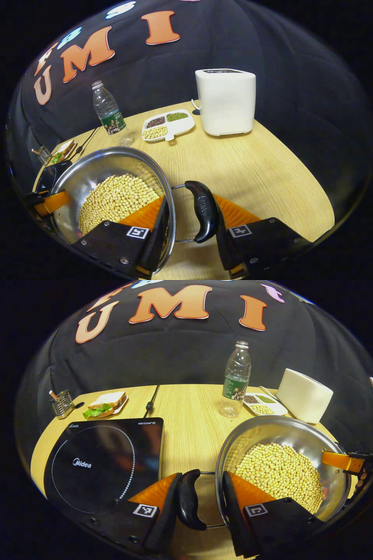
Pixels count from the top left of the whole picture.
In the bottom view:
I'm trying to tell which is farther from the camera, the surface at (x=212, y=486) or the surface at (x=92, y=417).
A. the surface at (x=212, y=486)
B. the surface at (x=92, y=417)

B. the surface at (x=92, y=417)

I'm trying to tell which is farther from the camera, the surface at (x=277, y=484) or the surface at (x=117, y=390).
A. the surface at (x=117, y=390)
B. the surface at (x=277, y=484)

A. the surface at (x=117, y=390)

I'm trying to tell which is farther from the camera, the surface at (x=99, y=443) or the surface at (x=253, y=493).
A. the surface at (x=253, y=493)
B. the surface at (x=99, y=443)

B. the surface at (x=99, y=443)

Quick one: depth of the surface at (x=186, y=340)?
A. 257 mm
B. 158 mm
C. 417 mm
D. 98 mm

C. 417 mm

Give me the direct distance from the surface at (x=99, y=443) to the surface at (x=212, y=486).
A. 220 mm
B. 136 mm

A. 220 mm

